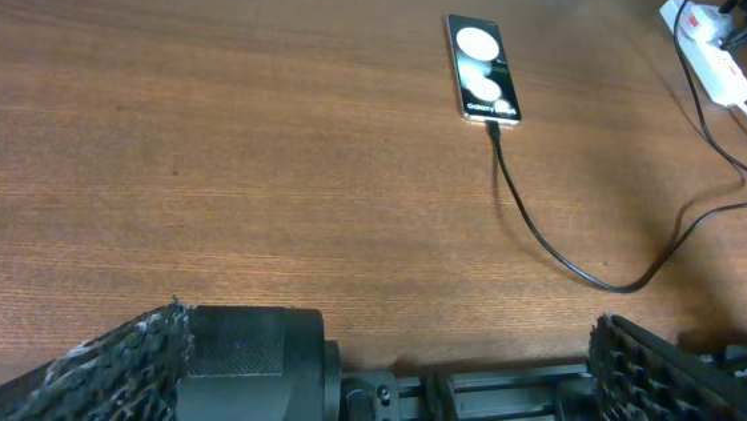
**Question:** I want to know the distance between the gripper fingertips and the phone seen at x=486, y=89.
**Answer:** roughly 439 millimeters

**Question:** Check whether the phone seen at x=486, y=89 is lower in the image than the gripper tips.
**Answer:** no

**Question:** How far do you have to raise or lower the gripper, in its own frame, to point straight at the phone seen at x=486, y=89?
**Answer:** down: 52 millimeters

